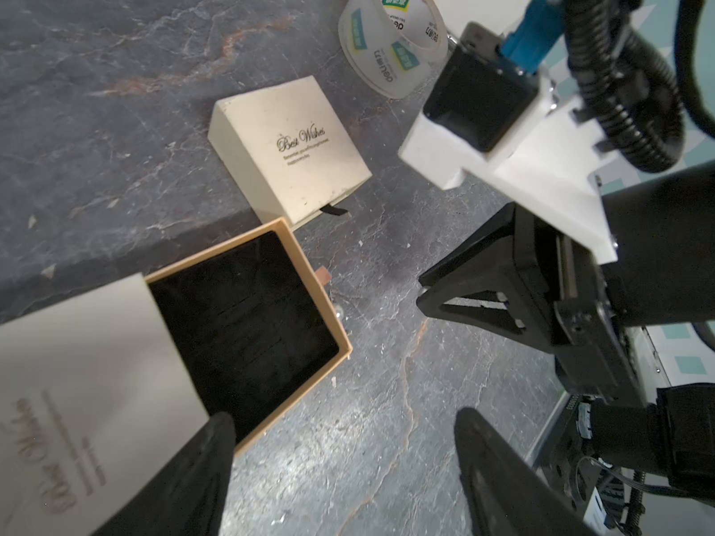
what depth is point <187, 502> at Answer: 7 centimetres.
the depth at point <221, 342>? Answer: 15 centimetres.
Along the viewing direction, how far away is point <363, 394>? Answer: 22 centimetres.
Depth of point <440, 308> from the viewer? Answer: 20 centimetres.
In this photo, does point <523, 198> lie less than 5 centimetres from the point the shot was taken from? Answer: No.
Which is closer to the camera if you compare point <74, 213> and point <280, 440>? Answer: Point <74, 213>.
